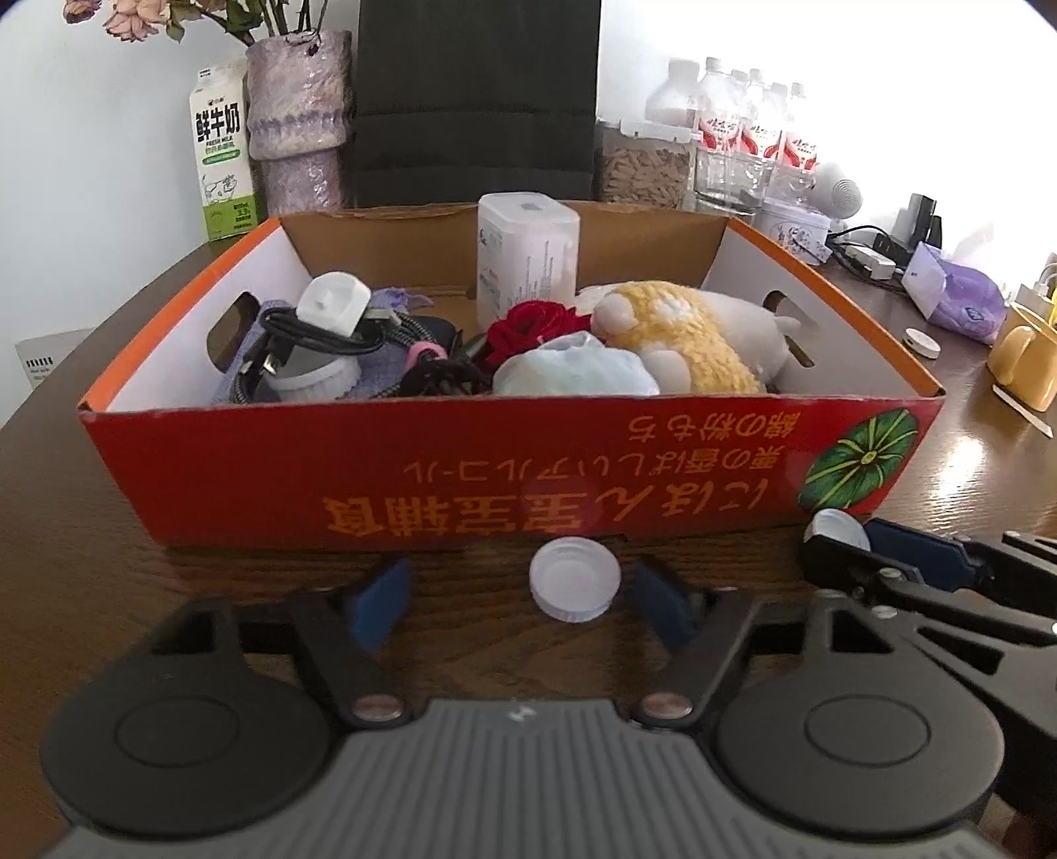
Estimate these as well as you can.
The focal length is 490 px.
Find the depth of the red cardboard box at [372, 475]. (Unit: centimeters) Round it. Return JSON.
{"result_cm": 14}

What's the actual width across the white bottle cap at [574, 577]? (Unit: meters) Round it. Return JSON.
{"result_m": 0.03}

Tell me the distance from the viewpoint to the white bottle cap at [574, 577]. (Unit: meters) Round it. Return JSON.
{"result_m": 0.16}

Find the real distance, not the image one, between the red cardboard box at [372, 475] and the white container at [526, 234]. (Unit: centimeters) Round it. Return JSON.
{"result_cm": 15}

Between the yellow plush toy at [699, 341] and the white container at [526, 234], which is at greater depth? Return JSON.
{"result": "white container"}

